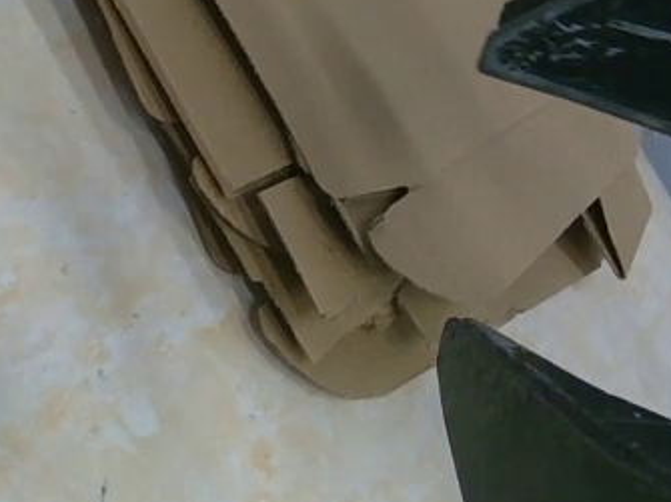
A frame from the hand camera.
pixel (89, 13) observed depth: 0.350 m
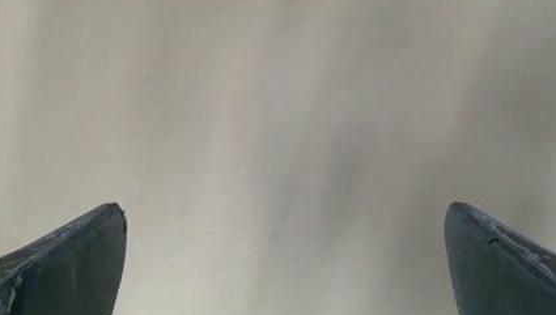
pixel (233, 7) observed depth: 0.226 m
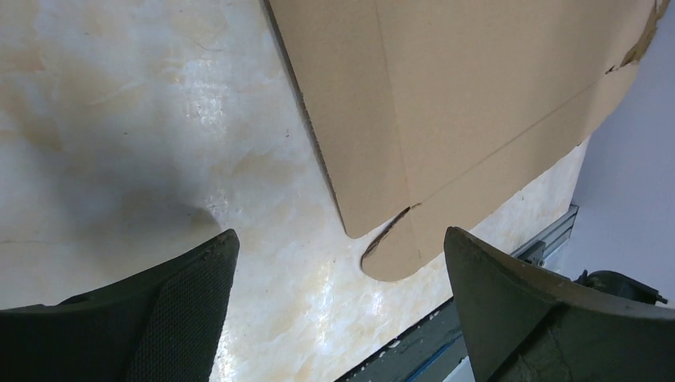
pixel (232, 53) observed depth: 0.138 m
